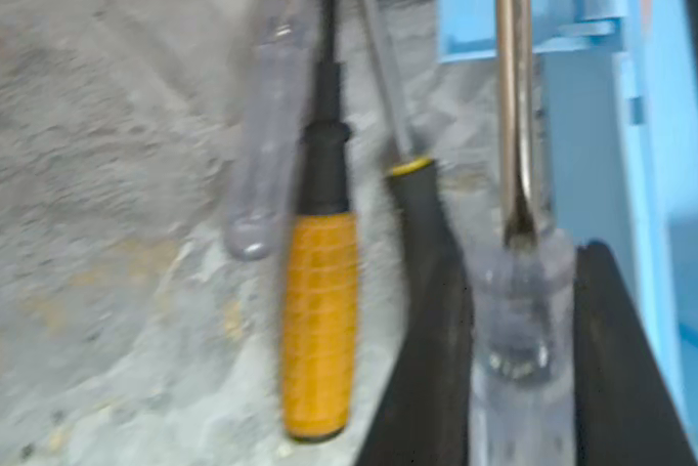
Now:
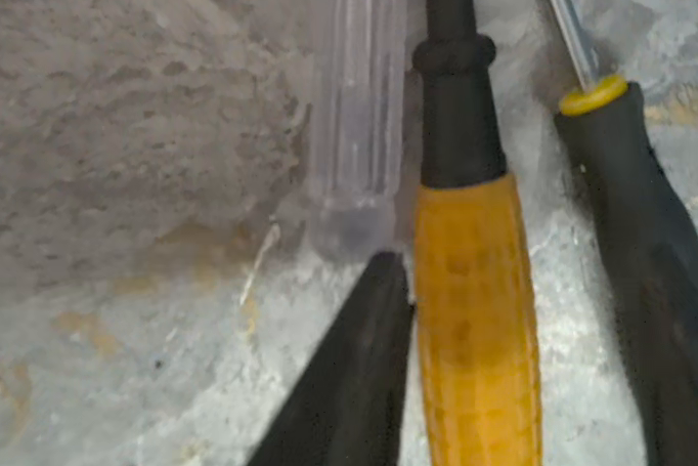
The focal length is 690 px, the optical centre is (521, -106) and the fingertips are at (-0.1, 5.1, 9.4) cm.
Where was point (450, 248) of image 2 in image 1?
[313, 250]
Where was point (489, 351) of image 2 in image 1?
[330, 318]
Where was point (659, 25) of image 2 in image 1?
[454, 125]
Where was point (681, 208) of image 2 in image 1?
[455, 244]
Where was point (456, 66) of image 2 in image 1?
[330, 139]
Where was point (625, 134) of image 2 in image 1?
[426, 192]
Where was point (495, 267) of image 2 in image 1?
[340, 265]
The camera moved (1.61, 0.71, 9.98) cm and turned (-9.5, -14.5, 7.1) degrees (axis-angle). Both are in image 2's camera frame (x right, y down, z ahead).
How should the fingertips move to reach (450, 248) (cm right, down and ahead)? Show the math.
Same point in image 1: (313, 250)
Lens distortion: small, but non-square pixels can throw off triangulation
Depth by eye ~ 12.3 cm
Right of the camera ~ -1.3 cm
Down from the camera ~ 5.9 cm
Offset = (right, down, depth) - fingertips = (-1.3, 5.9, 12.3) - (-0.1, 5.1, 9.4) = (-1.2, 0.8, 2.9) cm
Between the fingers? no
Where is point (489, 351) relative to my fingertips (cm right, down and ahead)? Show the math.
Same point in image 1: (330, 318)
Lens distortion: small
Without the rotation = (330, 318) rotated by (9.5, 14.5, -7.1) degrees = (558, 173)
Parallax in y = 173 - 351 = -178 px
Pixels from centre = 173 - (-106) = 279 px
Depth = (focal length * move down - pixels from centre * move ahead) / parallax = (690 * 0.71 - 279 * 9.98) / (-178) = (489.9 - 2784.42) / (-178) = -2294.52 / (-178) = 12.9 cm
Right of the camera ~ -0.6 cm
Down from the camera ~ 8.0 cm
Offset = (right, down, depth) - fingertips = (-0.6, 8.0, 12.9) - (-0.1, 5.1, 9.4) = (-0.5, 2.9, 3.5) cm
Between the fingers? no
